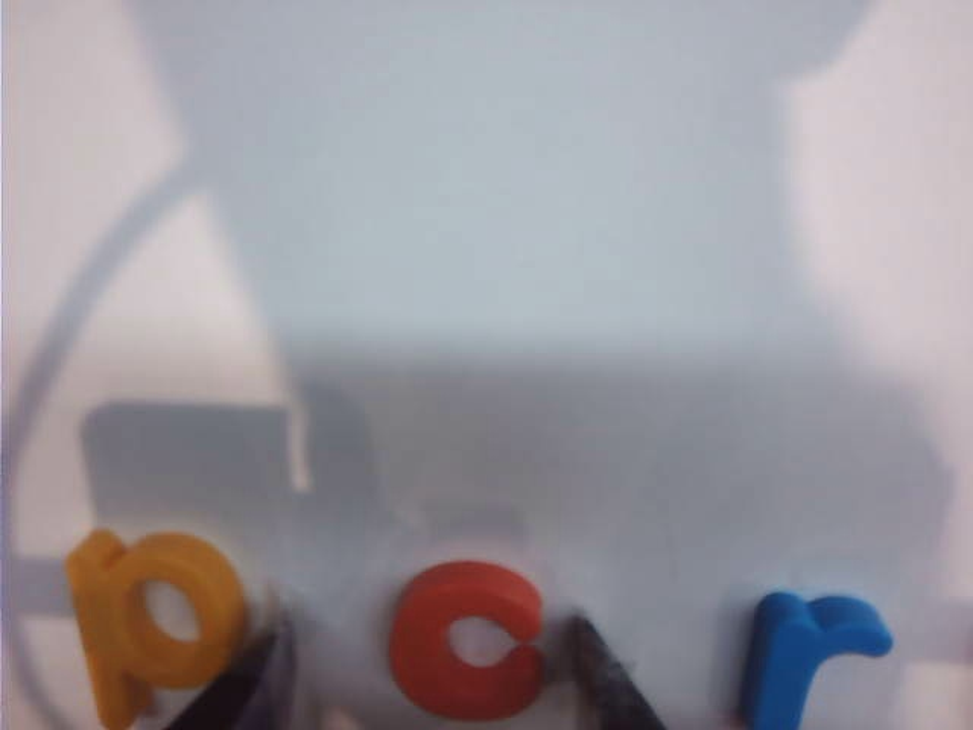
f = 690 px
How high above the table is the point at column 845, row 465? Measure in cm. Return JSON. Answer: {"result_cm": 0.0}
